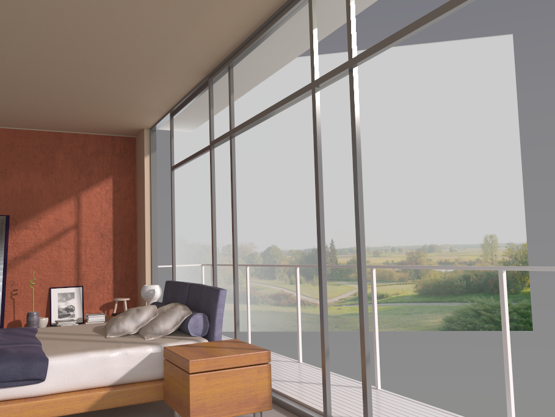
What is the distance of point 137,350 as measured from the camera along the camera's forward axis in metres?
3.95

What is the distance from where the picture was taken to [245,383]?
3.52 m

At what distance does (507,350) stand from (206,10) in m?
3.32

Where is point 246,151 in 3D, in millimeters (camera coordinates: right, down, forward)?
(-1471, -2676, 25694)

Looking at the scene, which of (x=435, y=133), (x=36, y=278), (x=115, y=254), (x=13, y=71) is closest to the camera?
(x=13, y=71)

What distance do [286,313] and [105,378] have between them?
21.2 metres

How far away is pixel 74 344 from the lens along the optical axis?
4160 mm

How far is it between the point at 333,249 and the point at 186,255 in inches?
278

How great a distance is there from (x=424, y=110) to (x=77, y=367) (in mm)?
22310

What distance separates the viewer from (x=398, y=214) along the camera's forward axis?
23843mm

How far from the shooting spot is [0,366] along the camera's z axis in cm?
353

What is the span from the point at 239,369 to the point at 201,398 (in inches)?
11.8

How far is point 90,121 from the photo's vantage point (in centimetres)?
774

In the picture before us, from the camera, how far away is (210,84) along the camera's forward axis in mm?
5869

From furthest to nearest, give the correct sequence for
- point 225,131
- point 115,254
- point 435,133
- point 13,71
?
point 225,131 > point 435,133 > point 115,254 > point 13,71

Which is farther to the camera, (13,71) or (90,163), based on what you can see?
(90,163)

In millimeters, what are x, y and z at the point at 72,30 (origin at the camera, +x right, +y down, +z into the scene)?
(-1746, -1515, 4670)

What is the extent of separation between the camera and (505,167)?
22.9 m

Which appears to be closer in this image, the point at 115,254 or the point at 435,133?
the point at 115,254

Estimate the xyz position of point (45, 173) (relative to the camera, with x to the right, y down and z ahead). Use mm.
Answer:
(-3444, -522, 8129)

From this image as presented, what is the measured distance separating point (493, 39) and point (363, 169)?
7.95m

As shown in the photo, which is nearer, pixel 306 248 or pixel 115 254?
pixel 115 254

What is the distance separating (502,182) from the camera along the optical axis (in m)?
22.9
